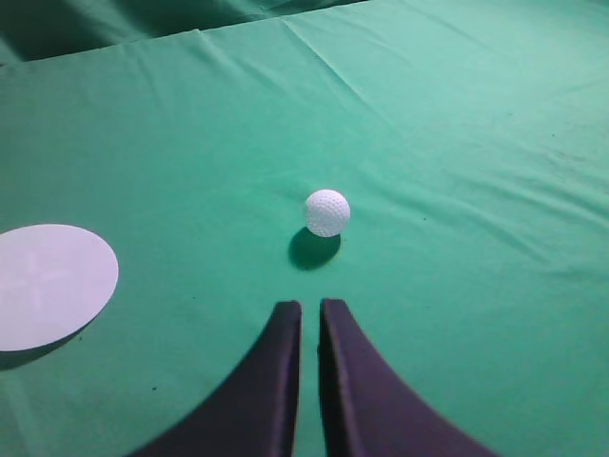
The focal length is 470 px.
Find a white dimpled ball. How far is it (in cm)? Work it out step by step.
Pixel: (328, 211)
Opposite edges: (327, 189), (327, 236)
Span in pixels = 236 - 189 = 47 px
Real span: about 3.8 cm
Depth = focal length * real span / span in pixels = 470 * 3.8 / 47 = 38.0 cm
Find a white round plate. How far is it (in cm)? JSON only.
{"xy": [58, 268], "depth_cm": 36.3}
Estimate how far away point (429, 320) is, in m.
0.340
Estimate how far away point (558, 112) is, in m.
0.538
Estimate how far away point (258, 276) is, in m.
0.367
